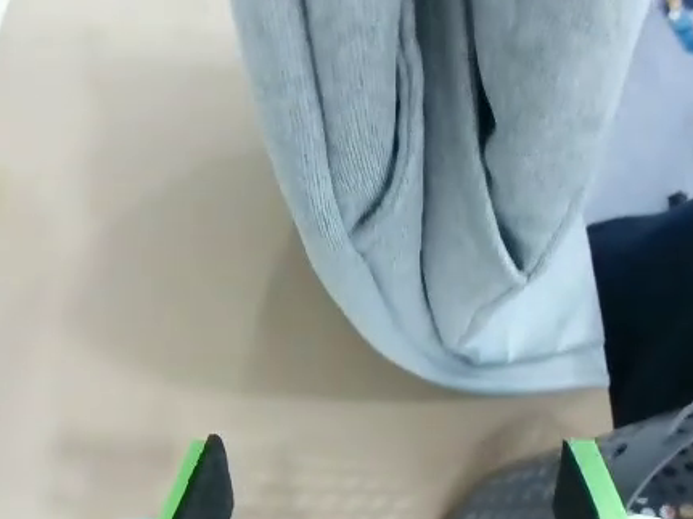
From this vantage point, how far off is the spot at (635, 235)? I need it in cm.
58 cm.
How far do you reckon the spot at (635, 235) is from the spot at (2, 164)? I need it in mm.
606 mm.
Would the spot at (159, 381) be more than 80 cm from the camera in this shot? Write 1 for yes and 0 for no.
0
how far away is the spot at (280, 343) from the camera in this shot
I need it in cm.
42 cm.
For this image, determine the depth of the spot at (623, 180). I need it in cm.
203 cm.
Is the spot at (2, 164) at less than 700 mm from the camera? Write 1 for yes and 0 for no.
1
